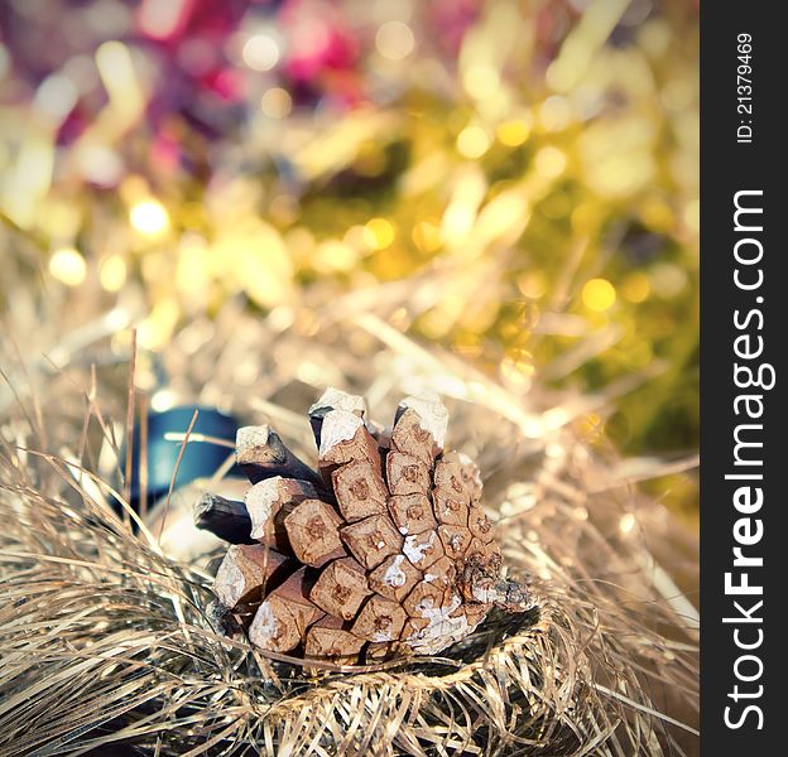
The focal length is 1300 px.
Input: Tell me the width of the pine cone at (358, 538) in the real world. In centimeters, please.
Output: 4.8 cm
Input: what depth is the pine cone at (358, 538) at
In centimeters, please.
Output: 20.7 cm
